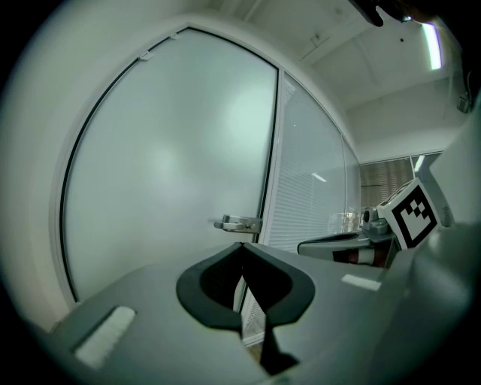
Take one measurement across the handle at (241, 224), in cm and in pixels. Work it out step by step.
Actual span: about 21.4 cm
Edge pixels: (212, 221), (261, 227)
Apparent span = sqrt((261 - 212)^2 + (227 - 221)^2) = 49 px
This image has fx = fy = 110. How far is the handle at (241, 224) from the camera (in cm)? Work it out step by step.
Depth = focal length * actual span / apparent span = 110 * 21.4 / 49 = 48.0 cm
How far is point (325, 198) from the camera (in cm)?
82.5
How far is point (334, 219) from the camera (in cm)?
93.6
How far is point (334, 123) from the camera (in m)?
1.106
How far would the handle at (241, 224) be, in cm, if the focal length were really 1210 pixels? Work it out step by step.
Depth = focal length * actual span / apparent span = 1210 * 21.4 / 49 = 528.4 cm
